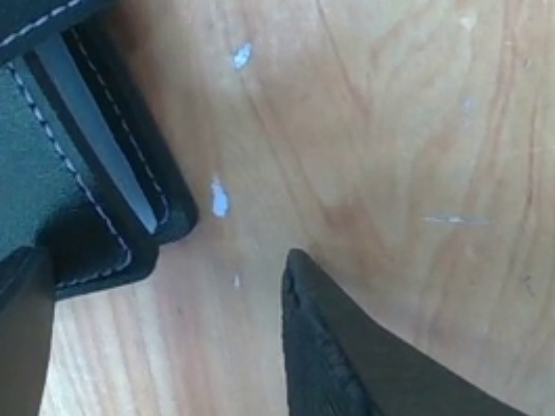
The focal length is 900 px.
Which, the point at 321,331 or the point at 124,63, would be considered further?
the point at 124,63

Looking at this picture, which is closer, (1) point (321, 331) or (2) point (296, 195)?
(1) point (321, 331)

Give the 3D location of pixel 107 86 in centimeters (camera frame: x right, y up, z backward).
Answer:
(-2.8, 2.0, -14.5)

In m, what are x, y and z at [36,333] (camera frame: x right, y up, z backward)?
(-0.035, -0.018, -0.129)

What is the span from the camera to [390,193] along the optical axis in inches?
5.56

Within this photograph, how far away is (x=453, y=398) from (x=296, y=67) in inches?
2.62

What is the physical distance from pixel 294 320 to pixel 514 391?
4.5 cm

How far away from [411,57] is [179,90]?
0.040m

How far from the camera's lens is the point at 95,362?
0.602 ft

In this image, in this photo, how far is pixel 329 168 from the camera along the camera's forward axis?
144mm

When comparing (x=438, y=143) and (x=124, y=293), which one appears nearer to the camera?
(x=438, y=143)

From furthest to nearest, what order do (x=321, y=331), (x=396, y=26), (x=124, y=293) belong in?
(x=124, y=293), (x=396, y=26), (x=321, y=331)

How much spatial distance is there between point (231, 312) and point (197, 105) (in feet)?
0.128

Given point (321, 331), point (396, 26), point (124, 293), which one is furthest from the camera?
point (124, 293)

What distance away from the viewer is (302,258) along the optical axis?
0.137m

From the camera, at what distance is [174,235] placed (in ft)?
0.511

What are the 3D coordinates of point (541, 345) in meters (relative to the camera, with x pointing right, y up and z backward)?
(0.039, -0.021, -0.142)

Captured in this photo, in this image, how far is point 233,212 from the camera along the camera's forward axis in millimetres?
155

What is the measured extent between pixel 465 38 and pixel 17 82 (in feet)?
0.219

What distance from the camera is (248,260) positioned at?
158 mm

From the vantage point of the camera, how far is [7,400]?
0.110 metres

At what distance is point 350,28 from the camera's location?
133 mm
